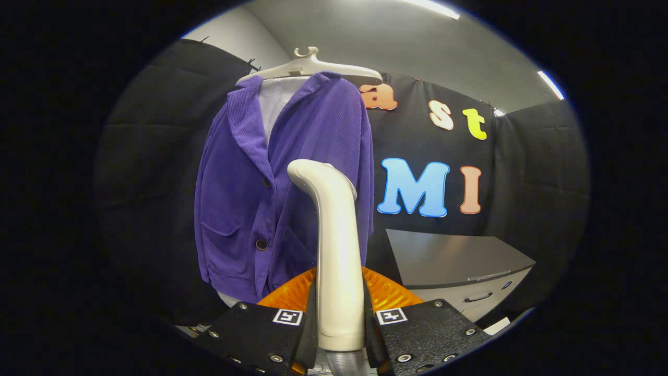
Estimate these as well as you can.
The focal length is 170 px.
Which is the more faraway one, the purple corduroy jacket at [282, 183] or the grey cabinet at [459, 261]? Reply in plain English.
Checking the purple corduroy jacket at [282, 183] against the grey cabinet at [459, 261], the farther from the camera turns out to be the grey cabinet.
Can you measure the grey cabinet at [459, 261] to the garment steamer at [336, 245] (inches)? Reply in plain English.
Measured in 3D, the distance from the grey cabinet at [459, 261] to the garment steamer at [336, 245] is 15.3 inches.
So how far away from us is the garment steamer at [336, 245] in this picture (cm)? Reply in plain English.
The distance between the lens and the garment steamer at [336, 245] is 11.8 centimetres.
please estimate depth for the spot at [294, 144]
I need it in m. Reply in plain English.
The spot at [294, 144] appears at a camera distance of 0.263 metres.
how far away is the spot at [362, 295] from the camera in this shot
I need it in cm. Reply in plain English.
The distance from the camera to the spot at [362, 295] is 9.2 centimetres.
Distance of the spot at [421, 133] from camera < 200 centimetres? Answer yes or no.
yes
